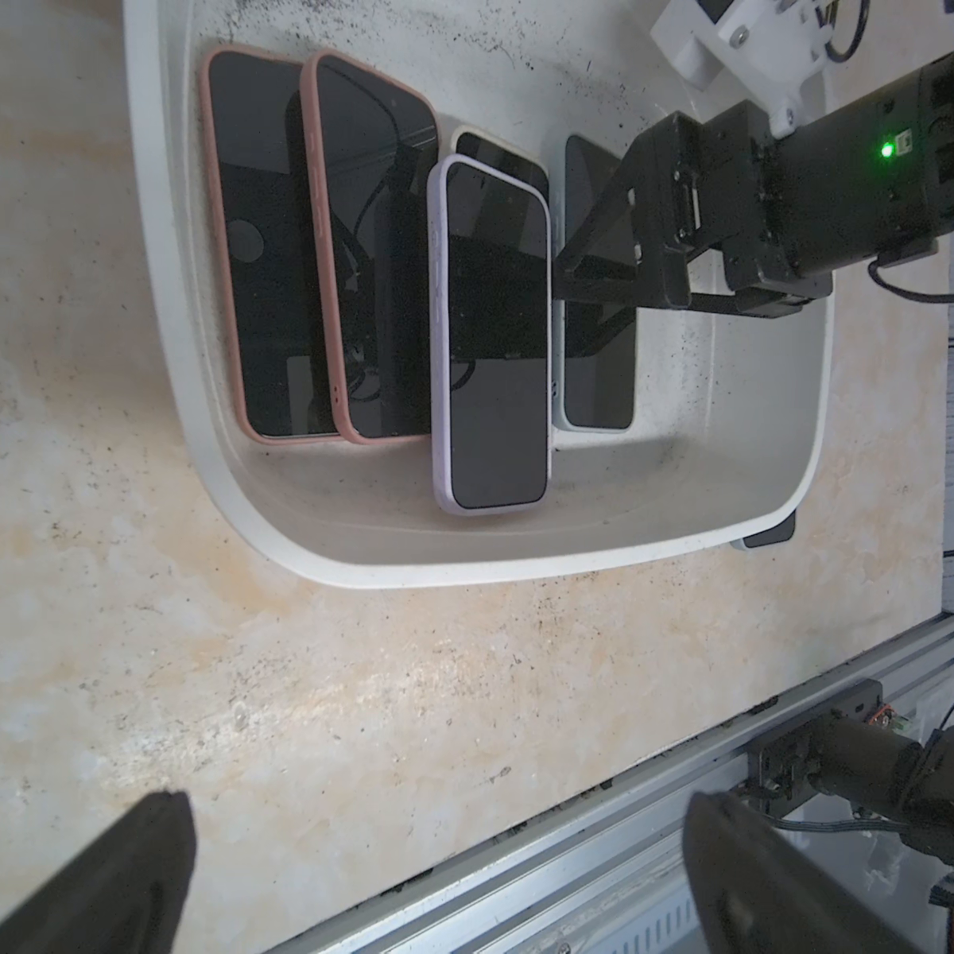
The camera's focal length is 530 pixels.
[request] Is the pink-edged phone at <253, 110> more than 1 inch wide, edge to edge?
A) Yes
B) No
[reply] A)
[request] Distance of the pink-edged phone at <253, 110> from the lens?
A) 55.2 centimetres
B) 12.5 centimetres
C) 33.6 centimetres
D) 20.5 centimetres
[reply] D)
